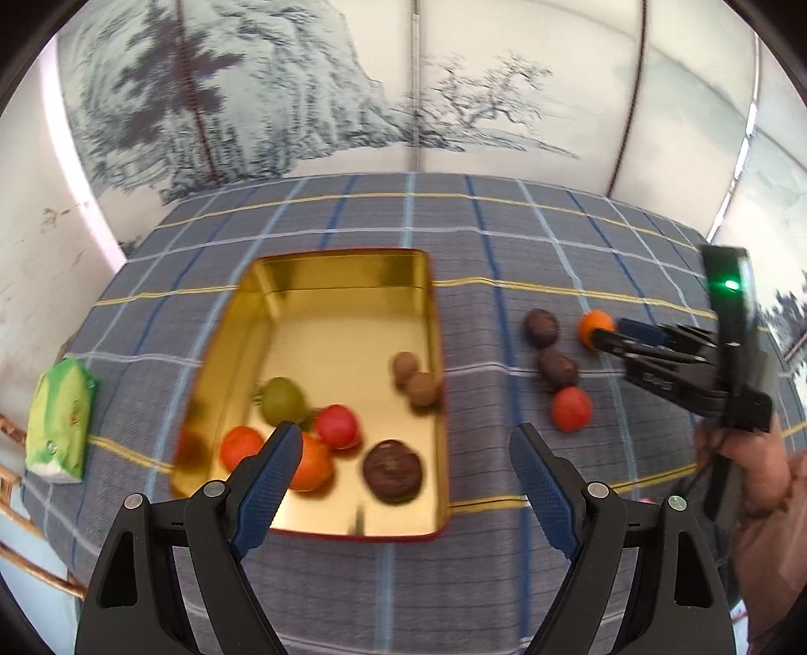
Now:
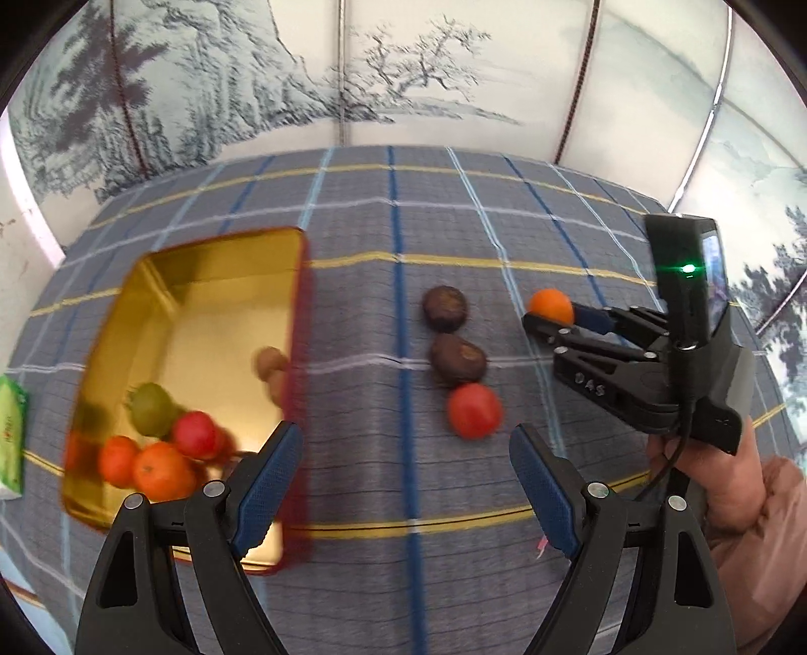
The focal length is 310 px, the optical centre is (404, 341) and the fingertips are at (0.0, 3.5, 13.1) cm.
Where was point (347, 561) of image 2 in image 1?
[478, 530]
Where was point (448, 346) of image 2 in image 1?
[551, 358]
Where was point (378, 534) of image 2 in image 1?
[504, 505]
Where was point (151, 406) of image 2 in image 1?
[282, 400]
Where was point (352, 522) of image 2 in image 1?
[483, 497]
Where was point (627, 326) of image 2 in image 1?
[677, 340]
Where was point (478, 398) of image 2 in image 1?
[576, 400]
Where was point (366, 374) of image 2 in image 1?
[486, 378]
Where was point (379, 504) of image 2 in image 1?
[504, 481]
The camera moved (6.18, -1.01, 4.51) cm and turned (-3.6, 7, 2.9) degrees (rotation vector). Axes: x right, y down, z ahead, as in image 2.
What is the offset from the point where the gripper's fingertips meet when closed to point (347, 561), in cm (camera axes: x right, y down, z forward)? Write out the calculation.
Same point in image 1: (478, 530)
Lens distortion: too large to triangulate
Depth: about 13.4 cm
Right of the camera: about -3.1 cm
Down from the camera: about 11.8 cm
From the fingertips = (right, down, depth) - fingertips = (-3.1, 11.8, 13.4) - (0.0, 3.5, 13.1) = (-3.1, 8.3, 0.3) cm
Between the fingers? no
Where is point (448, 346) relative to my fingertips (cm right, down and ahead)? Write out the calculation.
Same point in image 1: (551, 358)
Lens distortion: too large to triangulate
Depth: about 19.1 cm
Right of the camera = (x - centre x) * depth / focal length = (448 - 404) * 19.1 / 310 = 2.7 cm
Down from the camera = (y - centre y) * depth / focal length = (346 - 341) * 19.1 / 310 = 0.3 cm
From the fingertips = (right, down, depth) - fingertips = (2.7, 0.3, 19.1) - (0.0, 3.5, 13.1) = (2.7, -3.2, 6.0) cm
Between the fingers? no
